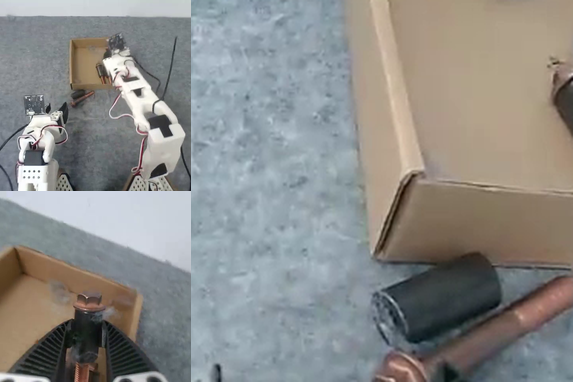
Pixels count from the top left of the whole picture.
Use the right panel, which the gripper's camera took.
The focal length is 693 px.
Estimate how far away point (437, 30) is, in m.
0.273
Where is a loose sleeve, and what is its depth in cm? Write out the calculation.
Position in the image: (437, 295)
Endpoints: (377, 327), (496, 274)
Size in pixels = √((496 - 377)² + (327 - 274)²) = 130 px
True size ≈ 3.5 cm
Depth = focal length · true size / size in pixels = 693 · 3.5 / 130 = 18.7 cm
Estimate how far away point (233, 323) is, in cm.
18.1
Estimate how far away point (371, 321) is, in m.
0.189
